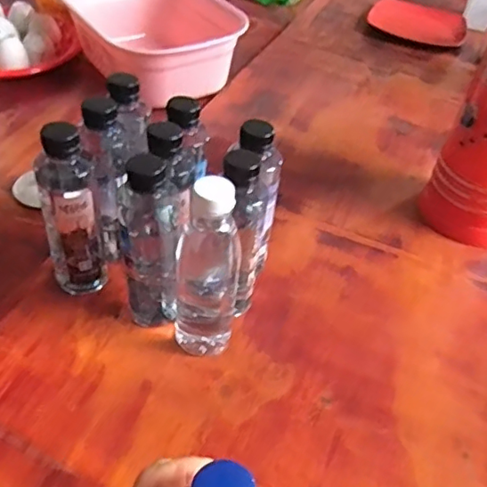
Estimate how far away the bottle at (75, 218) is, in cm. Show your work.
Endpoints: (53, 121), (86, 293)
Real size ≈ 16.9 cm
Size in the image = sqrt((86 - 53)^2 + (293 - 121)^2) = 175 px
Focal length ≈ 560 px
Distance from the camera = focal length * real size / size in the image = 560 * 16.9 / 175 = 54.1 cm
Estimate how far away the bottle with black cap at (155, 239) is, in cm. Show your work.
Endpoints: (147, 153), (155, 327)
Real size ≈ 16.0 cm
Size in the image = sqrt((155 - 147)^2 + (327 - 153)^2) = 174 px
Distance from the camera = focal length * real size / size in the image = 560 * 16.0 / 174 = 51.5 cm
